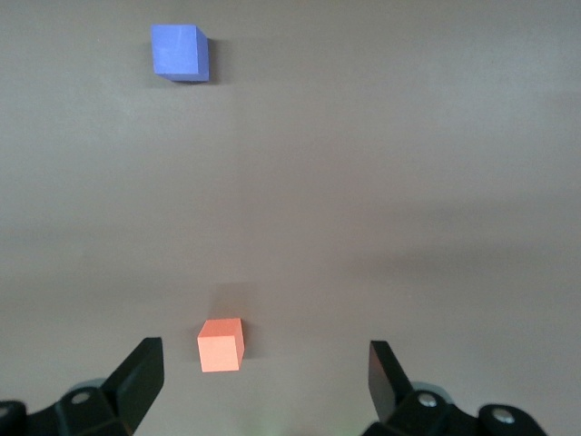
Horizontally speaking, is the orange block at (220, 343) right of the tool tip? no
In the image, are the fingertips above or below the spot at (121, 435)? above
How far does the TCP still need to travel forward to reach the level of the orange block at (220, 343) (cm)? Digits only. 37.9
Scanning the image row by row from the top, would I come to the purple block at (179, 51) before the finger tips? yes
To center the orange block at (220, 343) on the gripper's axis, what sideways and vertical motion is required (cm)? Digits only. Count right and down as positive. (-10.2, 18.4)
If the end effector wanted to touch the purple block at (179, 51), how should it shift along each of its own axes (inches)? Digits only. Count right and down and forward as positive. (-5.4, -9.7, 13.0)
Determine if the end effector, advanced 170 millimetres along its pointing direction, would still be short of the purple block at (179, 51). yes
